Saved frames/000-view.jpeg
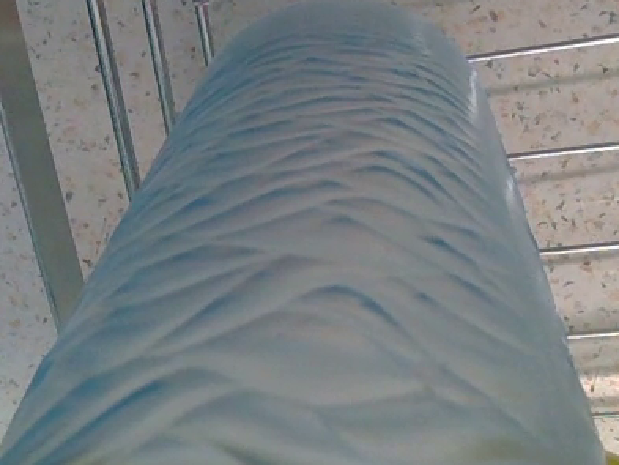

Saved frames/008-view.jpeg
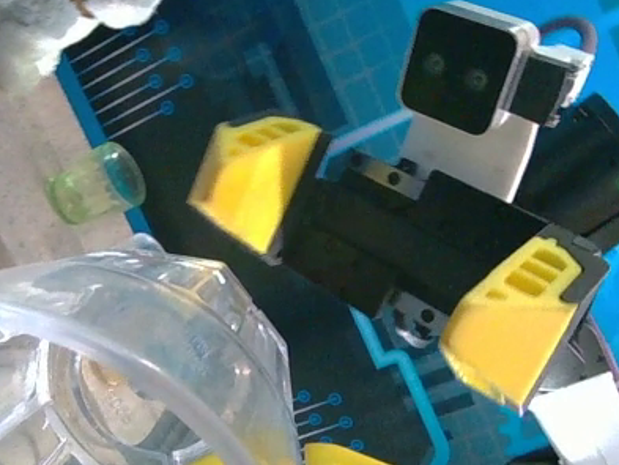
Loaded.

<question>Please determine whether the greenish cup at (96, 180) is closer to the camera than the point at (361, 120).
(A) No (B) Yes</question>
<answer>B</answer>
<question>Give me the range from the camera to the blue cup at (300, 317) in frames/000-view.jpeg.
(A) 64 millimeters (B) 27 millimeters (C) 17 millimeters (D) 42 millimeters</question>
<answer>A</answer>
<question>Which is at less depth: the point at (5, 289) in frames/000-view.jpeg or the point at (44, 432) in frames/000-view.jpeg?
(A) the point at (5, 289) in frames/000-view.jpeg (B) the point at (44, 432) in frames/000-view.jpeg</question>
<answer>B</answer>
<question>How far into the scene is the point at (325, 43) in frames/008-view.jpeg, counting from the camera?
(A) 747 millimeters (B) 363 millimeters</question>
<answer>A</answer>
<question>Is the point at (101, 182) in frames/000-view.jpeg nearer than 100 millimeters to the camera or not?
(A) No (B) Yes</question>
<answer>A</answer>
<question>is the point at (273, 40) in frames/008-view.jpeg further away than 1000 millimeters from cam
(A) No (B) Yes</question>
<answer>A</answer>
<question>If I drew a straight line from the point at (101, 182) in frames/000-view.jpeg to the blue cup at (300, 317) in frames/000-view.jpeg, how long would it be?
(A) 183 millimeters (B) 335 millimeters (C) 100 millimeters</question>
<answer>A</answer>
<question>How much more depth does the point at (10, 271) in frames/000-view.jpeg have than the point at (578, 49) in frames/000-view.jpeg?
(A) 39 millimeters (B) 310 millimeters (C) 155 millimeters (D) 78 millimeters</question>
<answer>A</answer>
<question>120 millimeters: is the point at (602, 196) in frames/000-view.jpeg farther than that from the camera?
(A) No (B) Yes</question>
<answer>B</answer>
